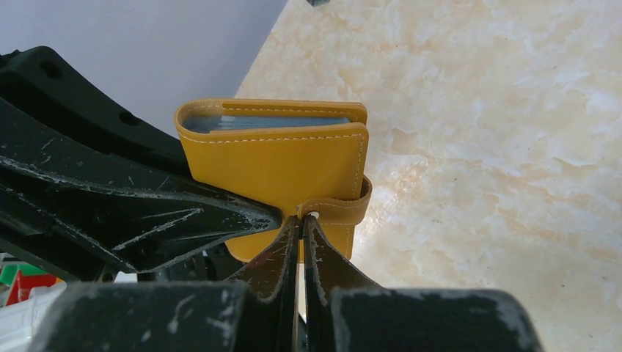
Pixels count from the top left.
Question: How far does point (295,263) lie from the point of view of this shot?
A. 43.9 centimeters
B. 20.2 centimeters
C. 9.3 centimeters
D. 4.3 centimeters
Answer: C

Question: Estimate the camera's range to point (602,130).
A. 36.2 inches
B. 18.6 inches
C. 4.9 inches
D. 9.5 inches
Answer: D

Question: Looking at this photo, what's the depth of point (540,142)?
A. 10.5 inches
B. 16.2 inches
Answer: A

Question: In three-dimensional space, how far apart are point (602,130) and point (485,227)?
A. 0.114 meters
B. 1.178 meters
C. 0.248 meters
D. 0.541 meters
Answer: A

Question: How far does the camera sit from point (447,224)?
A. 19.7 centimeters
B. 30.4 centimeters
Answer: B

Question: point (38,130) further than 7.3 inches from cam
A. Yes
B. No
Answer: B

